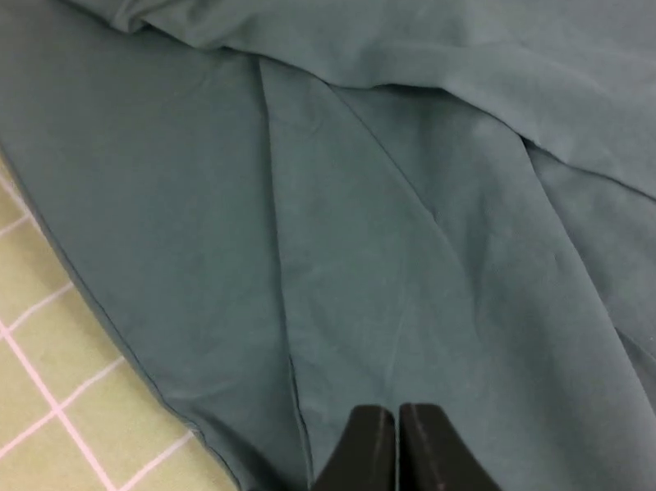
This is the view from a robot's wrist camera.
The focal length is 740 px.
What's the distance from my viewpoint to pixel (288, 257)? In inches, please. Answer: 13.8 inches
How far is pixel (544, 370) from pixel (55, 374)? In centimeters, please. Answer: 21.4 centimeters
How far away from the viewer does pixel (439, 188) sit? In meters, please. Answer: 0.357 meters
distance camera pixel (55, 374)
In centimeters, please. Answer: 33.9 centimeters
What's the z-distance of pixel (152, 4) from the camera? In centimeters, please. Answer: 44.4 centimeters
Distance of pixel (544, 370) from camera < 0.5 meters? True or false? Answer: true
